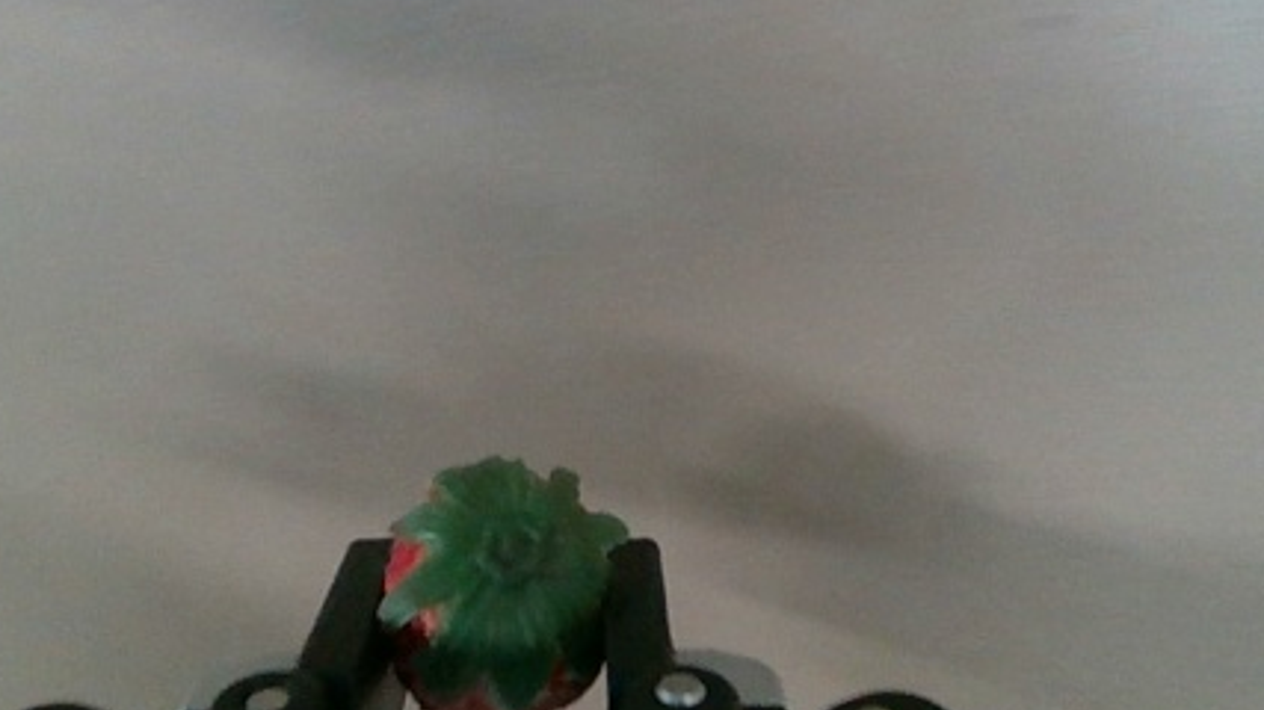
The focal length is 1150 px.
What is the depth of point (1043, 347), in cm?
17.7
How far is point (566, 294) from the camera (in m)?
0.201
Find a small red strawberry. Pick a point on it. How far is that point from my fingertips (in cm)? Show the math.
Where the fingertips would meet: pixel (503, 604), depth ≈ 16.4 cm
Small red strawberry: pixel (495, 566), depth ≈ 13.3 cm
Forward = object depth - fingertip depth = 13.3 - 16.4 = -3.1 cm
Right of the fingertips ≈ 0.1 cm
Down from the fingertips ≈ -1.6 cm
Distance = sqrt(forward^2 + right^2 + down^2) = sqrt((-3.1)^2 + 0.1^2 + (-1.6)^2) = 3.5 cm
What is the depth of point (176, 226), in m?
0.226
